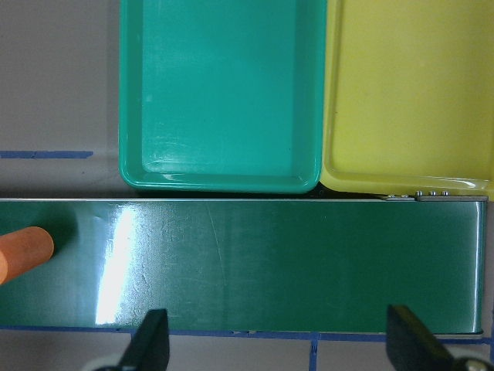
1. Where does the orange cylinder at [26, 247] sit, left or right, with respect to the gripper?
left
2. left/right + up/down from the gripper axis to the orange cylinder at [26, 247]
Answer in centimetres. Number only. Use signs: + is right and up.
[-24.4, -3.1]
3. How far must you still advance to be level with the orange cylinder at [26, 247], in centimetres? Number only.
21.0
